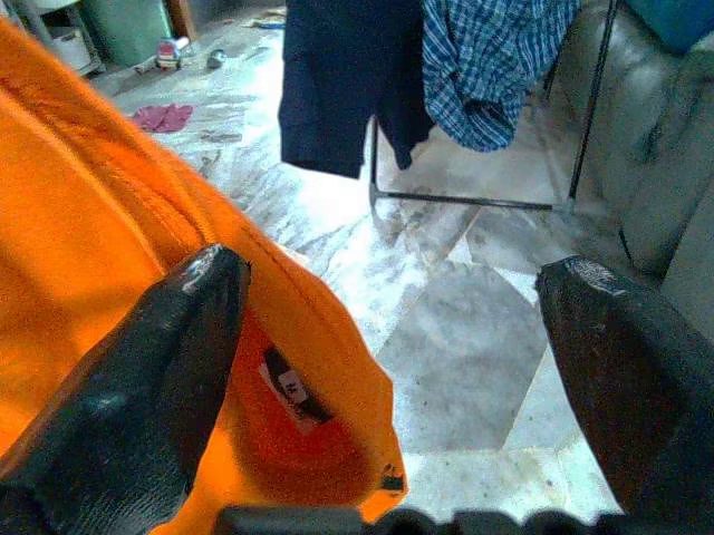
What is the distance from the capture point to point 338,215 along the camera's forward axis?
1248 mm

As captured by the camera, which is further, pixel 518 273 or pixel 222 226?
pixel 518 273

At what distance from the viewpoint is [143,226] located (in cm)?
9.6

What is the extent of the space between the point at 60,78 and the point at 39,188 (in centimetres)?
2.3

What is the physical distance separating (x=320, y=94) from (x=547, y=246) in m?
0.756

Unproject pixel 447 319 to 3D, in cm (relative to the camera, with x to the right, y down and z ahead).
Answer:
(19.7, 12.6, 97.6)

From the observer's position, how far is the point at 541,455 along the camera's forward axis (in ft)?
2.514

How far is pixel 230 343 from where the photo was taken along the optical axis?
9.0 centimetres

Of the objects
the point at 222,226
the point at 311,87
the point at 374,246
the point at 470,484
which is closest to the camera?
the point at 222,226

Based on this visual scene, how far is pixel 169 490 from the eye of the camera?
66 millimetres

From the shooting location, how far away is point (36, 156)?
91 millimetres

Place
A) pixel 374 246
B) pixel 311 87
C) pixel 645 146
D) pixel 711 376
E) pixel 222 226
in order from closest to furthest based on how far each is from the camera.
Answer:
1. pixel 711 376
2. pixel 222 226
3. pixel 311 87
4. pixel 645 146
5. pixel 374 246

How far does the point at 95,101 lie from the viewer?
89 mm

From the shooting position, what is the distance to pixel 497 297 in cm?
101.3

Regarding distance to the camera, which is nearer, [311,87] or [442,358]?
[311,87]

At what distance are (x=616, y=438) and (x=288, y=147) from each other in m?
0.587

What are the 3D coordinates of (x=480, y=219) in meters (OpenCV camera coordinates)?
(0.332, -0.114, 1.213)

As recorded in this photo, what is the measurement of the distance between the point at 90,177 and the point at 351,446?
0.099m

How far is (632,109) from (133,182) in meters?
1.082

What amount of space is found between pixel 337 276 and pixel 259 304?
96.7 centimetres

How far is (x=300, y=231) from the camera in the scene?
1206 millimetres

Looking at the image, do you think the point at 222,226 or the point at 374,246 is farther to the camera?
the point at 374,246

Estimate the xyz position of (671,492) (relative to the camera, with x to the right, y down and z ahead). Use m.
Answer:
(0.043, 0.032, 0.062)
